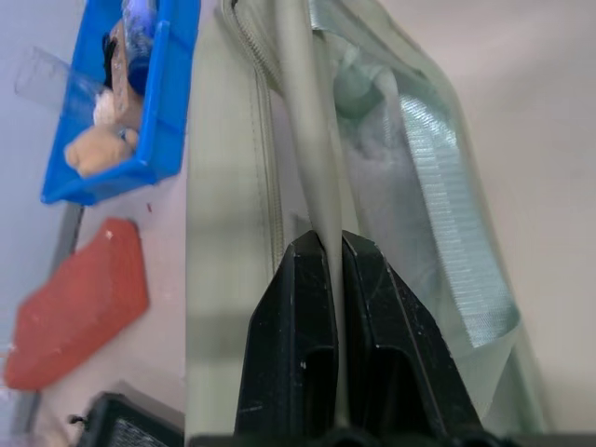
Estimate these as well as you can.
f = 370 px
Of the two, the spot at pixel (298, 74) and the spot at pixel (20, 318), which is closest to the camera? the spot at pixel (298, 74)
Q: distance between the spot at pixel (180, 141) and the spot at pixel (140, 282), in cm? Straight line: 16.6 cm.
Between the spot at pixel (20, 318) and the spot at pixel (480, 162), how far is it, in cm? Approximately 58.6 cm.
